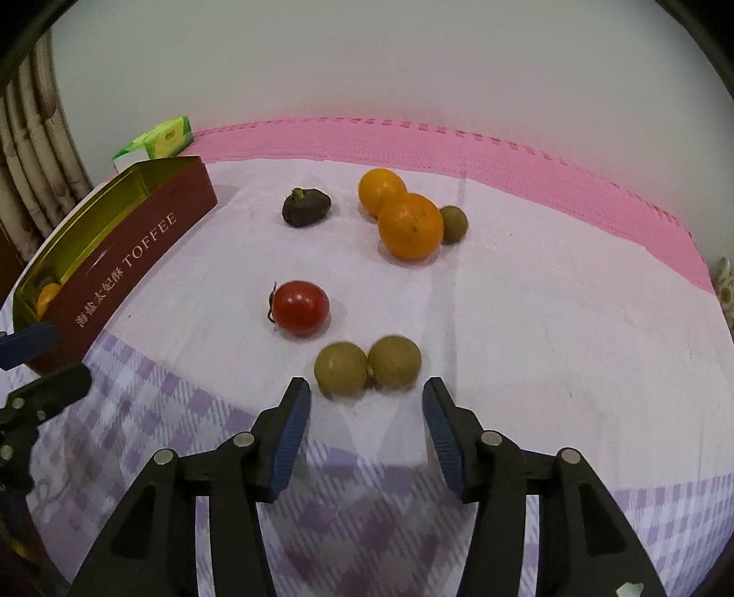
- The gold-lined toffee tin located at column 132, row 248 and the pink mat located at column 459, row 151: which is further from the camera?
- the pink mat
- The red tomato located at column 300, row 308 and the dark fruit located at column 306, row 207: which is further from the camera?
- the dark fruit
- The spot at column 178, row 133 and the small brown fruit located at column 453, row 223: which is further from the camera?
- the spot at column 178, row 133
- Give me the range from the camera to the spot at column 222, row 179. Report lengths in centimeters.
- 27.0 cm
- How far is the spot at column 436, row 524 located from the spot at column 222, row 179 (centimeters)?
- 34.8 cm
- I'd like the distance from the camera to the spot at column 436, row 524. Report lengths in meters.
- 0.085 m
